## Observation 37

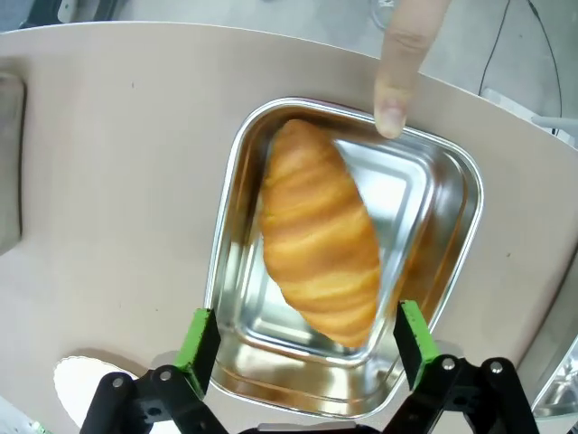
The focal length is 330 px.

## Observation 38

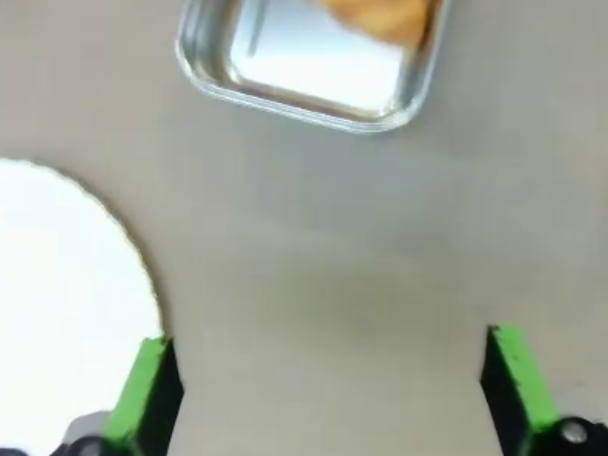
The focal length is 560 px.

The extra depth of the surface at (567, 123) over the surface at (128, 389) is 181 mm.
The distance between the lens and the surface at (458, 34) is 298 mm.
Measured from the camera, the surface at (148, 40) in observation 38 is 319 mm away.
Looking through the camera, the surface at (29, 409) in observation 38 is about 352 mm away.
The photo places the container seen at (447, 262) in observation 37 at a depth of 164 mm.
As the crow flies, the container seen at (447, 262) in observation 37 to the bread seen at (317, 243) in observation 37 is 73 mm.
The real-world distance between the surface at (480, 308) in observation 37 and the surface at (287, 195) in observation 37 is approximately 179 mm.
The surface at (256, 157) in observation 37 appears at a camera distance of 182 mm.
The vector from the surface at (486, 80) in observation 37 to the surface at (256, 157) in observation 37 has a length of 1143 mm.
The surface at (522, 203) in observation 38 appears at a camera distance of 306 mm.
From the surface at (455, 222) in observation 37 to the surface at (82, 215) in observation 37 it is 270 mm.
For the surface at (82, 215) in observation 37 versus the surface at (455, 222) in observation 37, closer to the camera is the surface at (455, 222) in observation 37.
